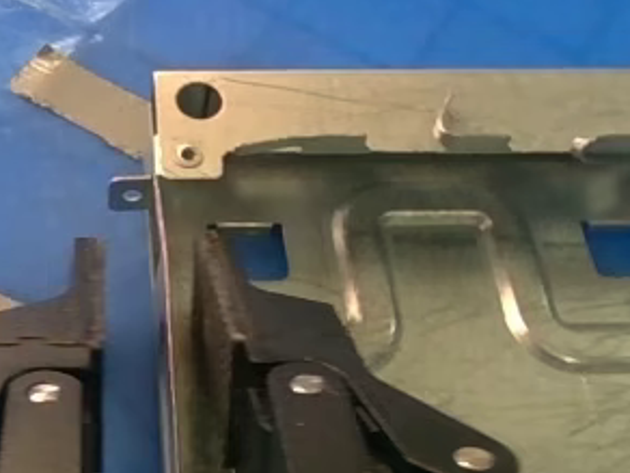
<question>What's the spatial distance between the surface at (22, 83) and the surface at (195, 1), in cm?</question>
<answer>5.9 centimetres</answer>
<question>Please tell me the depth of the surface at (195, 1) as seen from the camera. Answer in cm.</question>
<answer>27.4 centimetres</answer>
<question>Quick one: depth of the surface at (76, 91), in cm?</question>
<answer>24.4 centimetres</answer>
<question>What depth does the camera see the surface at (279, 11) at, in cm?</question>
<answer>27.9 centimetres</answer>
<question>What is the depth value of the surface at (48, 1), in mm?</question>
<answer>261 millimetres</answer>
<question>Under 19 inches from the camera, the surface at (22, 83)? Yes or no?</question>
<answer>yes</answer>
